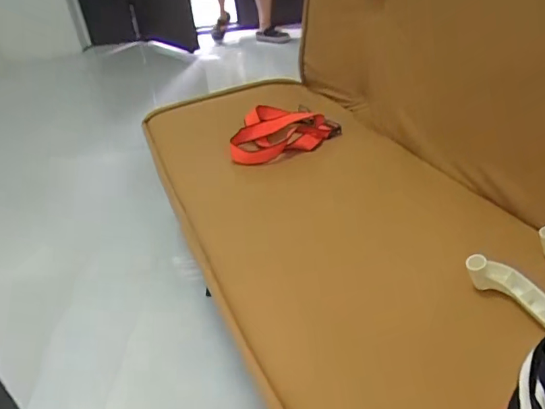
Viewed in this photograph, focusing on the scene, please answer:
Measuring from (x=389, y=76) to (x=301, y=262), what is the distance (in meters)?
0.773

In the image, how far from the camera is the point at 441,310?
851mm

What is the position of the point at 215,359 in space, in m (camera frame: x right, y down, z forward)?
(-0.114, 0.310, 0.987)

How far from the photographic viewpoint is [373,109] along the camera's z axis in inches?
56.92

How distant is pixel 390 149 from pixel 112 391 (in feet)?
2.425

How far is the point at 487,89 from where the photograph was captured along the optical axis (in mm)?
1573

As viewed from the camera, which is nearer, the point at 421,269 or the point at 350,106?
the point at 421,269

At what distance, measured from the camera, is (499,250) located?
841mm

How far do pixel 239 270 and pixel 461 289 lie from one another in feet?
1.276

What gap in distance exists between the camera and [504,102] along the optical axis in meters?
1.577

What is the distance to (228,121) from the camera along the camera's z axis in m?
1.316

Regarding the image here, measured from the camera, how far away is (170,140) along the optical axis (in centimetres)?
138.3

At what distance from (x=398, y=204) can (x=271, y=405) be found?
422 millimetres

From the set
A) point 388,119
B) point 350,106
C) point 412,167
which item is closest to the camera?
point 412,167

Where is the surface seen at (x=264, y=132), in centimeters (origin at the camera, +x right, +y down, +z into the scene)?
(-1.8, -16.7, 114.1)

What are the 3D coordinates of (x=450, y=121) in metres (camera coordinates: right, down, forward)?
(0.580, -0.269, 1.587)

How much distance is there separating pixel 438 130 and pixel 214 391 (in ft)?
3.456

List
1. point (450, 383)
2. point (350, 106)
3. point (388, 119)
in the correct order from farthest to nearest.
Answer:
point (388, 119) > point (350, 106) > point (450, 383)

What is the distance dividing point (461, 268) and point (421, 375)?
19.7 cm

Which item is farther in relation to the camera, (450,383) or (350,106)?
(350,106)

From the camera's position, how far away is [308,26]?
3.983ft

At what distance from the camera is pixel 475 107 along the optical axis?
1.609 meters

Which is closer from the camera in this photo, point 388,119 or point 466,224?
point 466,224
